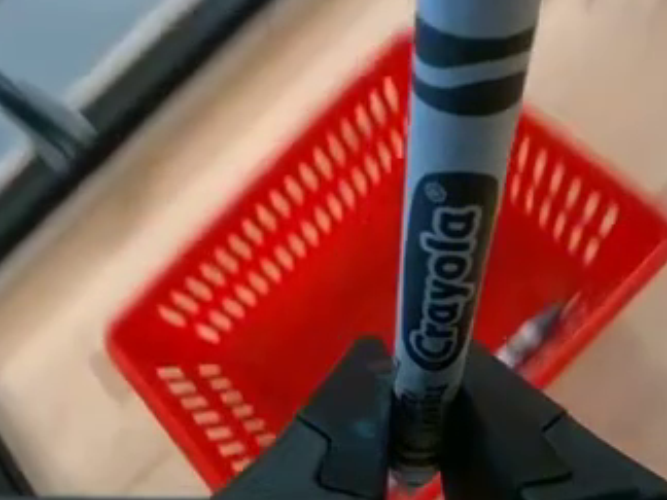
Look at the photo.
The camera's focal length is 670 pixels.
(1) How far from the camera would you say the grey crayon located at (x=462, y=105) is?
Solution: 53 millimeters.
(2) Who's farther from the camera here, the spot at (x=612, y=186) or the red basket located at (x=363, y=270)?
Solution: The red basket located at (x=363, y=270).
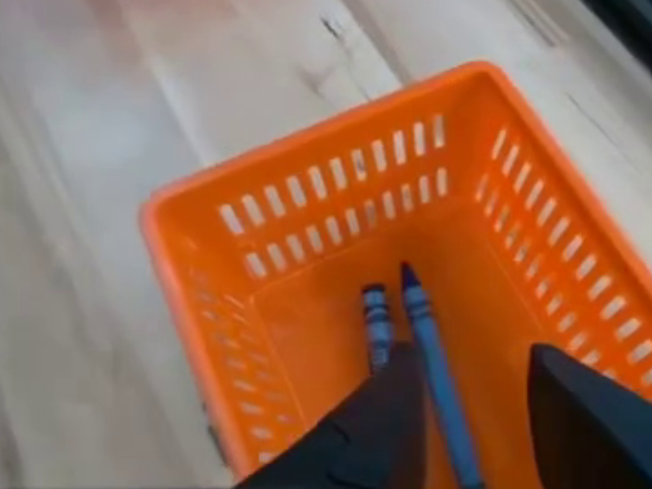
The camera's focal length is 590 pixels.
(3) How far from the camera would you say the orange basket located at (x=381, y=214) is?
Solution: 204 millimeters.
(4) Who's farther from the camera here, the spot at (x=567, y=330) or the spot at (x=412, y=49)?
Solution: The spot at (x=412, y=49).
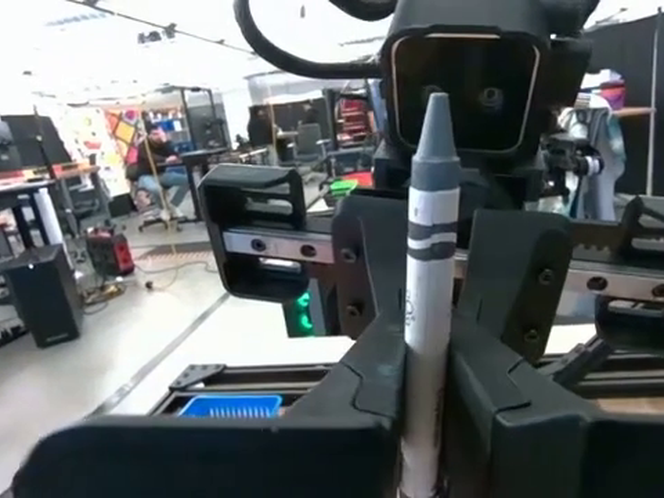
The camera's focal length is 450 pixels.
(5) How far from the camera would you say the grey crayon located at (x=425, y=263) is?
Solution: 78 millimeters.
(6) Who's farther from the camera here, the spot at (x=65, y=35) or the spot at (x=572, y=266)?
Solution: The spot at (x=65, y=35).
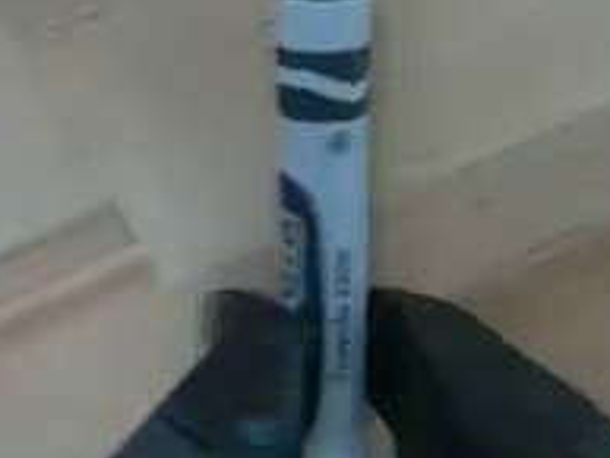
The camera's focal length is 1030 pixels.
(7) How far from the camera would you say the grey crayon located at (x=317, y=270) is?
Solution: 86 millimeters.
